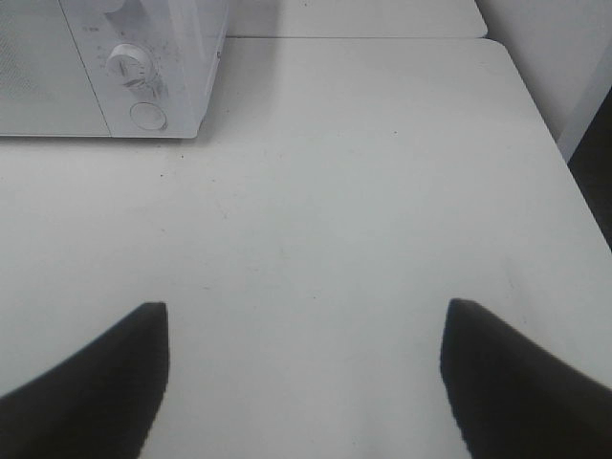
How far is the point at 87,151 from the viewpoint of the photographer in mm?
528

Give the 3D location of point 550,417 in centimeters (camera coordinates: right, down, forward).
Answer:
(3.8, 3.2, 7.5)

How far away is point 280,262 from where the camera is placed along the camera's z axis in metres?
0.433

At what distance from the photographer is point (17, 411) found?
0.071m

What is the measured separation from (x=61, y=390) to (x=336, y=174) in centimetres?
44.2

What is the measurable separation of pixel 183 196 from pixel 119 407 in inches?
16.07

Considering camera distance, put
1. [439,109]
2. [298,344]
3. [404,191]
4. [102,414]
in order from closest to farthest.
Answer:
1. [102,414]
2. [298,344]
3. [404,191]
4. [439,109]

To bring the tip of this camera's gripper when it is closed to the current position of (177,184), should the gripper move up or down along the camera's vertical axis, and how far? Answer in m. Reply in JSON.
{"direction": "up", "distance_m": 0.060}

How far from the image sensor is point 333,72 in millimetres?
635

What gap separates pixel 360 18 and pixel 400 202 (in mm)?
375

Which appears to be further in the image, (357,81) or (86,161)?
(357,81)

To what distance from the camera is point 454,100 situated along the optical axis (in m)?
0.596

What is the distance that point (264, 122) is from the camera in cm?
56.5

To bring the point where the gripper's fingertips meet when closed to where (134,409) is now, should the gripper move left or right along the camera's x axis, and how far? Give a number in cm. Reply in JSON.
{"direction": "left", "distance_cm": 3.5}

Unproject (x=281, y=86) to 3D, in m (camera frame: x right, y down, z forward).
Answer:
(-0.031, -0.160, 0.613)

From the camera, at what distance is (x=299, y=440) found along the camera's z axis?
0.334m

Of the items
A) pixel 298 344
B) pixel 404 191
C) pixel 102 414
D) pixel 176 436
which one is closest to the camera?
pixel 102 414

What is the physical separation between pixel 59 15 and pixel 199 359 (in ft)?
1.038

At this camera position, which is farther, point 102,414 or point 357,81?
point 357,81

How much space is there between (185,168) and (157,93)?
0.082 metres

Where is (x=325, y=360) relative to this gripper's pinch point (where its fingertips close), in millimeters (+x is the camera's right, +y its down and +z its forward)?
(15, 85, 251)

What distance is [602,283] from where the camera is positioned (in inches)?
16.59

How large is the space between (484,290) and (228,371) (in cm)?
22.6

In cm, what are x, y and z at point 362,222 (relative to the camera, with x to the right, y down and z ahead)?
(5.6, 1.1, 46.4)

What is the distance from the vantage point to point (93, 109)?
0.493 m

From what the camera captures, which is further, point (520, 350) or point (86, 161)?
point (86, 161)

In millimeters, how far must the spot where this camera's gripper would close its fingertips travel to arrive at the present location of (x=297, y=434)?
250
